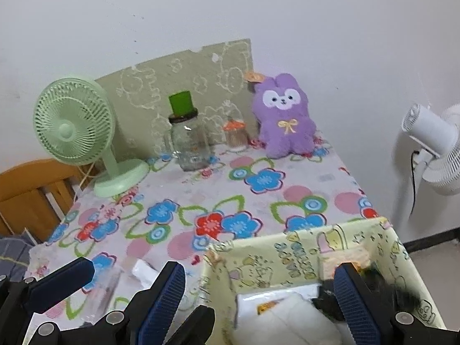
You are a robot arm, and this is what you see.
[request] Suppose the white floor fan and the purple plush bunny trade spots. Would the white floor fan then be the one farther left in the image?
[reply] yes
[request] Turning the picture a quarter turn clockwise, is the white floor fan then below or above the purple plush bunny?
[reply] below
